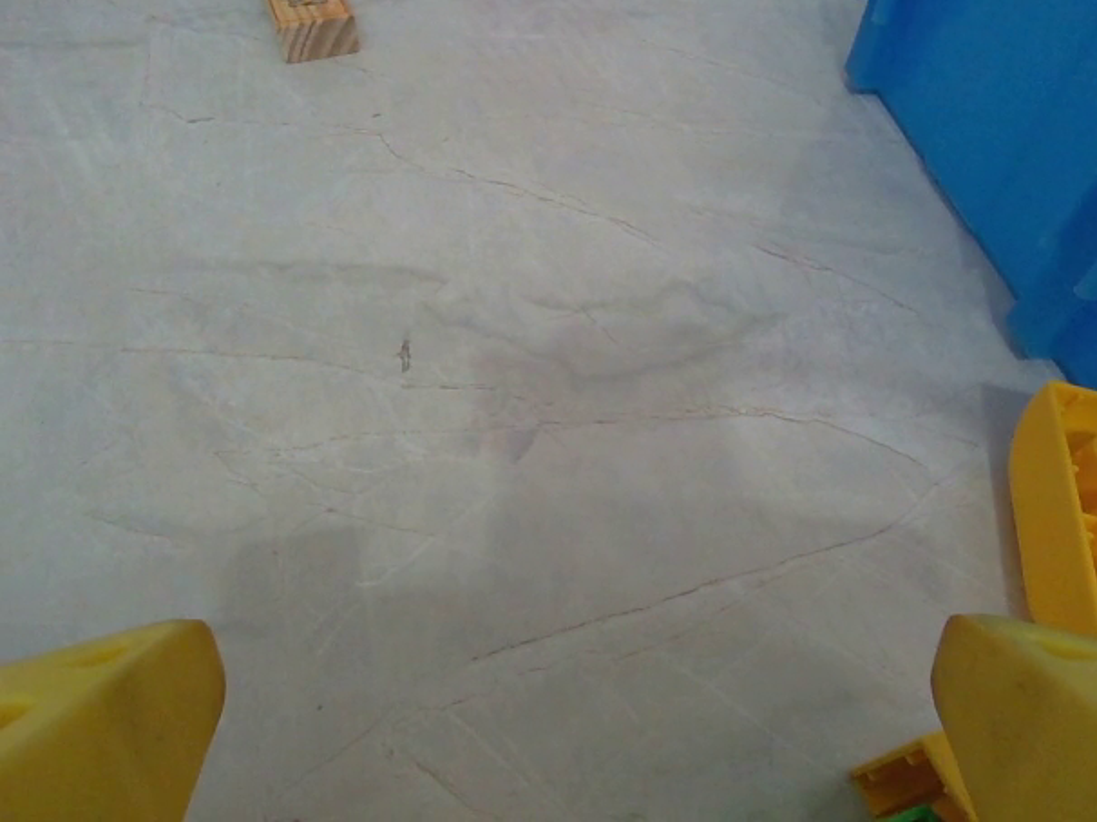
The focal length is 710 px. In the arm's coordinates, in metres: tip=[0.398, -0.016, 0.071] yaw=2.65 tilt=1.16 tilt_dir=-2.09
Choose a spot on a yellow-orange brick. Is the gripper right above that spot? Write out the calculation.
Yellow-orange brick: at (1096, 533)
Where the gripper would land: (554, 756)
Error right in the image ≈ 0.110 m
Error up in the image ≈ 0.038 m
Image right, in the arm's axes = (cos(yaw), sin(yaw)) = (cos(2.65), sin(2.65)) = (-0.882, 0.472)
Image up, in the arm's axes = (-sin(yaw), cos(yaw)) = (-0.472, -0.882)
Move = error right * image right + error up * image up = 0.110 * (-0.882, 0.472) + 0.038 * (-0.472, -0.882) = (-0.115, 0.018) m
Target = tip + move = (0.398, -0.016) + (-0.115, 0.018) = (0.283, 0.002) m
Distance to move = sqrt((-0.115)^2 + 0.018^2) = 0.116 m
Lined up (within 0.02 m)? 0.116 >= 0.02, so no
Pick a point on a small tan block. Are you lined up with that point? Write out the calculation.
Small tan block: at (305, 4)
Where the gripper would land: (554, 756)
Error right in the image ≈ -0.100 m
Error up in the image ≈ 0.257 m
Image right, in the arm's axes = (cos(yaw), sin(yaw)) = (cos(2.65), sin(2.65)) = (-0.882, 0.472)
Image up, in the arm's axes = (-sin(yaw), cos(yaw)) = (-0.472, -0.882)
Move = error right * image right + error up * image up = -0.100 * (-0.882, 0.472) + 0.257 * (-0.472, -0.882) = (-0.033, -0.274) m
Target = tip + move = (0.398, -0.016) + (-0.033, -0.274) = (0.365, -0.290) m
Distance to move = sqrt((-0.033)^2 + (-0.274)^2) = 0.276 m
Lined up (within 0.02 m)? 0.276 >= 0.02, so no
